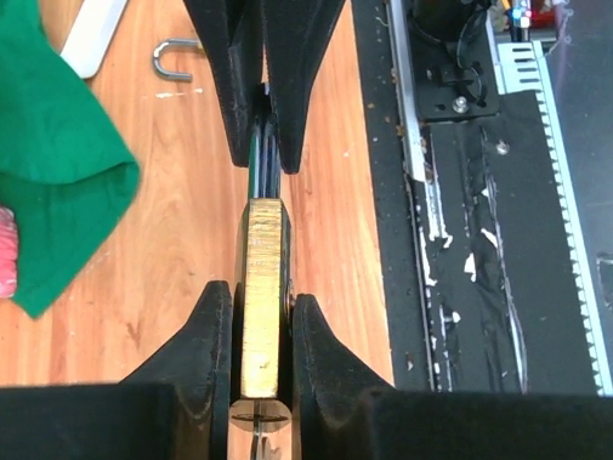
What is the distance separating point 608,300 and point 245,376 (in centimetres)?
41.3

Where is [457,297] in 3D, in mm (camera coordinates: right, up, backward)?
(118, -54, -422)

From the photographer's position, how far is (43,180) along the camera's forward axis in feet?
1.33

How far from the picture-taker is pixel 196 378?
8.3 centimetres

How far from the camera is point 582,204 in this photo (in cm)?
44.0

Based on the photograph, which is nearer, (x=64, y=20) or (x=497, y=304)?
(x=497, y=304)

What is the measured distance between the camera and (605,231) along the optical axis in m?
0.43

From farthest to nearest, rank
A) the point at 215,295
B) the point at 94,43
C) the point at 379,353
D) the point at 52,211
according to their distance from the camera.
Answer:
1. the point at 94,43
2. the point at 52,211
3. the point at 379,353
4. the point at 215,295

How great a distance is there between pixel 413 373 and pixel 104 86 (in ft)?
1.21

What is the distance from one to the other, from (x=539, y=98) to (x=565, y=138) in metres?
0.04

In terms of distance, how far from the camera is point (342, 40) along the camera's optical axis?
1.597 ft

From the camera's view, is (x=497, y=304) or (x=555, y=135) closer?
(x=497, y=304)

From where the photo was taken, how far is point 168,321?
1.366 feet

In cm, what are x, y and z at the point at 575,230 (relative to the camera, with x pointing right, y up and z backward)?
(21.6, 0.0, -43.4)

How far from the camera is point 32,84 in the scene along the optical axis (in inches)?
16.70

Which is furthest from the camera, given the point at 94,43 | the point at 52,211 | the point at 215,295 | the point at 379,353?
the point at 94,43

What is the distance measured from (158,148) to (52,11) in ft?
0.62

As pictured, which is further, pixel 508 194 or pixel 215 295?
pixel 508 194

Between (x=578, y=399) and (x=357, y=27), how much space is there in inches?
19.99

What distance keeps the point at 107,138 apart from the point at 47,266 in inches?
4.69

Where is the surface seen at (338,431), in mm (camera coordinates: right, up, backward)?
(2, -16, -41)

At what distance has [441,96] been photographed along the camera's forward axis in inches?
18.25

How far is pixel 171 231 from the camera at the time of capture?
437 millimetres
